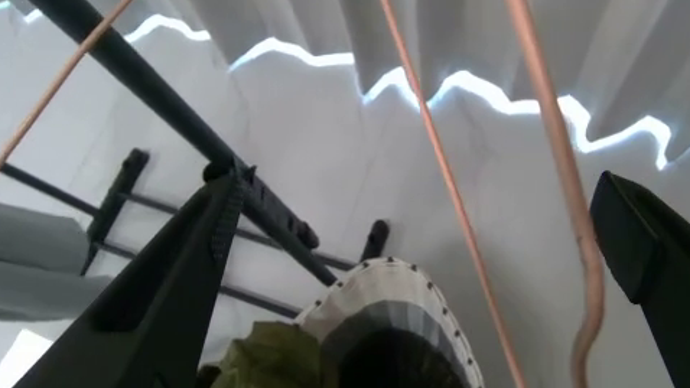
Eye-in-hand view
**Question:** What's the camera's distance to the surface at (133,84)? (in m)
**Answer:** About 0.326m from the camera.

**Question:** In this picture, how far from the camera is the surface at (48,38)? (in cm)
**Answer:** Roughly 157.7cm from the viewpoint.

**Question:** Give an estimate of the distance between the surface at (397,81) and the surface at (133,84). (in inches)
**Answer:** It comes to 38.6in.

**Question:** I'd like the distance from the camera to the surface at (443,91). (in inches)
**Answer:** Close to 47.4in.

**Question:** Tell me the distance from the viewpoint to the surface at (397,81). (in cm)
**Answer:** 123.6cm from the camera.

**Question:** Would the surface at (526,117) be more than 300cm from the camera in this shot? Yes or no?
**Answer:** no

